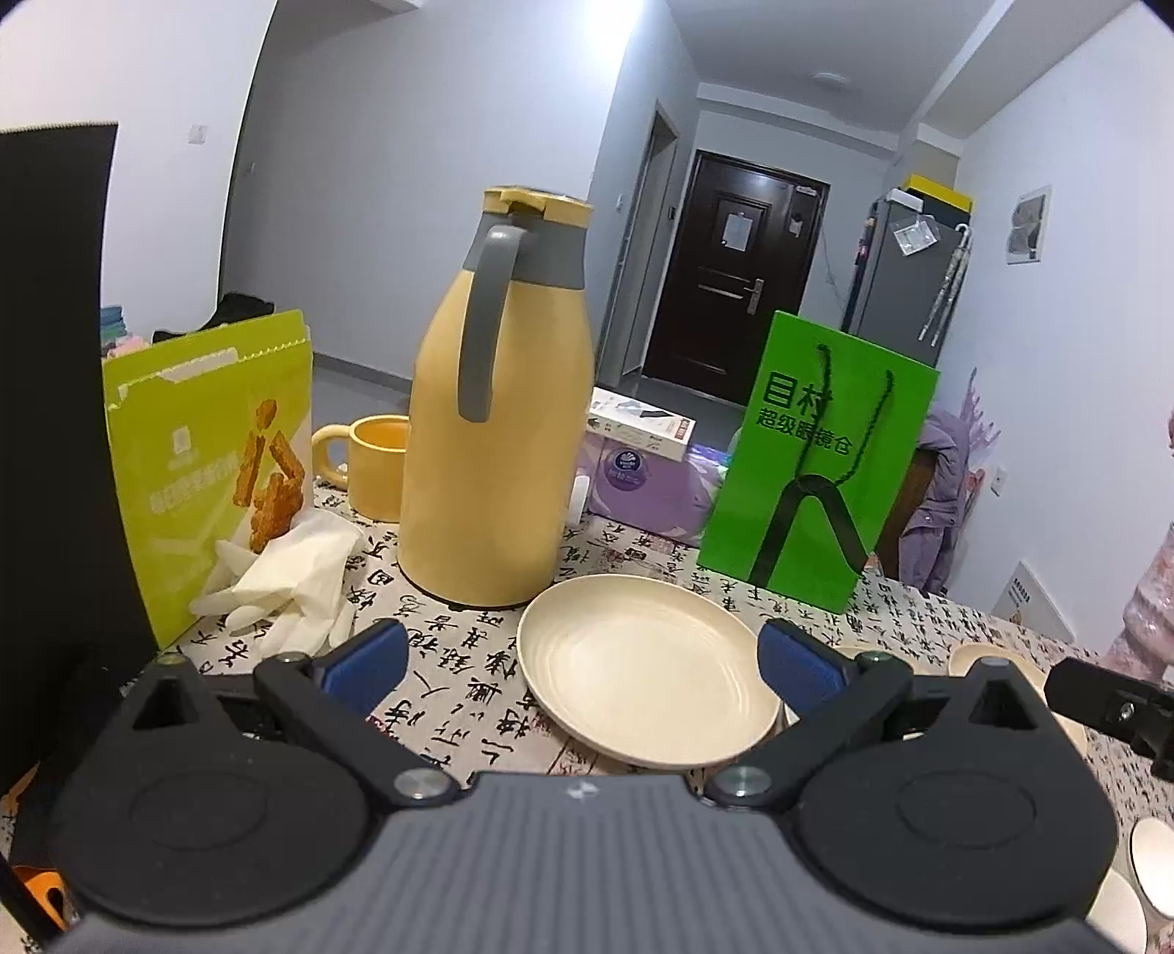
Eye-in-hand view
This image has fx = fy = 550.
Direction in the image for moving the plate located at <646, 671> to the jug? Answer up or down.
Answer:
up
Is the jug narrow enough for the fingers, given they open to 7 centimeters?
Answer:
no
